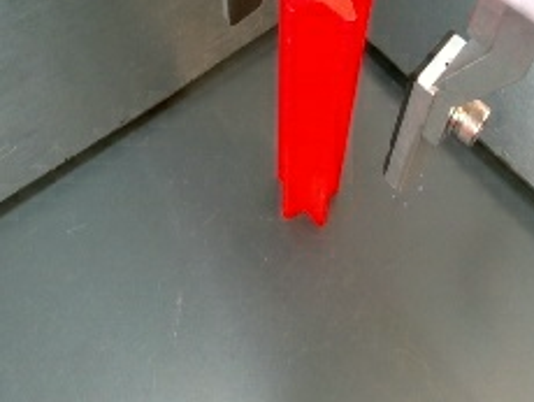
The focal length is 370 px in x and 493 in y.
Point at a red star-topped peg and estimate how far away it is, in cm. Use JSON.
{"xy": [326, 8], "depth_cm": 12.2}
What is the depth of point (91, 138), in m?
0.208
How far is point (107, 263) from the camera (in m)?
0.183
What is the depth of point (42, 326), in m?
0.168
